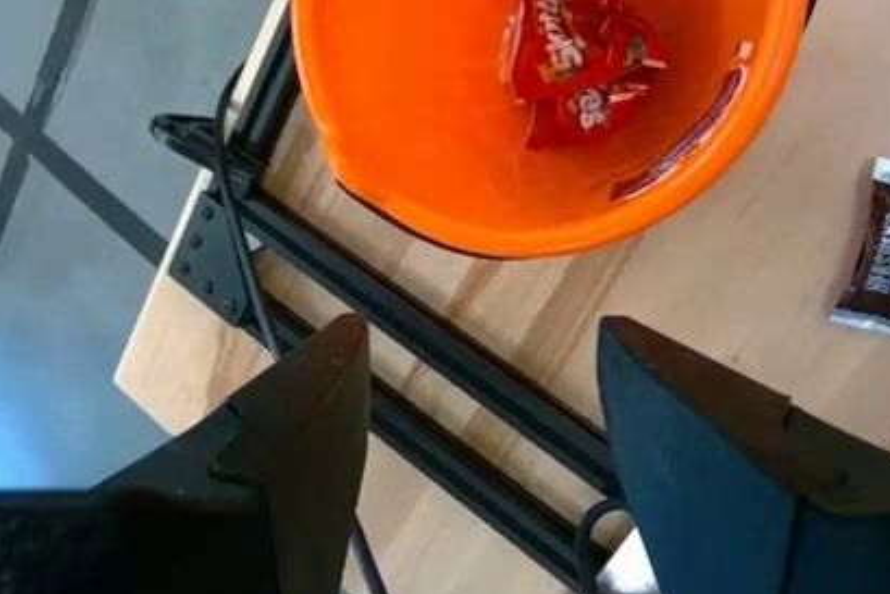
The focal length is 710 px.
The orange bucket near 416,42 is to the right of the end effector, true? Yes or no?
No
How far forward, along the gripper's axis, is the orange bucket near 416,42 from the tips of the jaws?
Roughly 21.3 cm
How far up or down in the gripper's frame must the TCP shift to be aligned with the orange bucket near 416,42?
Up 2.5 cm
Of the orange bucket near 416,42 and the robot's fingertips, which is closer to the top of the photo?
The orange bucket near 416,42
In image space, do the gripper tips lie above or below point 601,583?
Above
